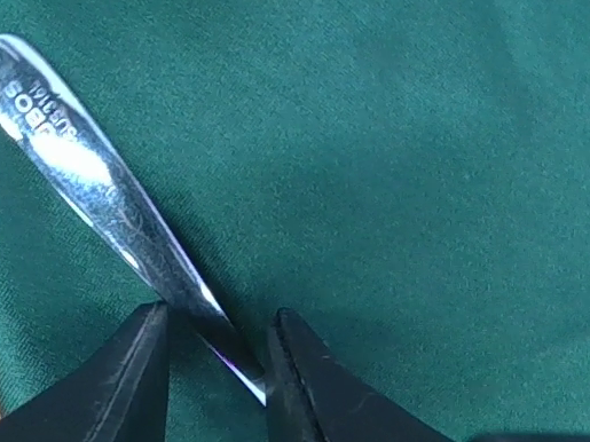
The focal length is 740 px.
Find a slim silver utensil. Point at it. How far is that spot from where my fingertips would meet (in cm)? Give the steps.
Where the fingertips would meet: pixel (213, 325), depth ≈ 14.9 cm
Slim silver utensil: pixel (78, 157), depth ≈ 14.3 cm
Forward = object depth − fingertip depth = 14.3 − 14.9 = -0.6 cm
Right of the fingertips ≈ -2.6 cm
Down from the fingertips ≈ -3.3 cm
Straight-line distance = √(forward² + right² + down²) = √((-0.6)² + (-2.6)² + (-3.3)²) = 4.2 cm
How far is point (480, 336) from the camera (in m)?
0.162
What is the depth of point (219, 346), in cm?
15.4
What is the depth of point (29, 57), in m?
0.140
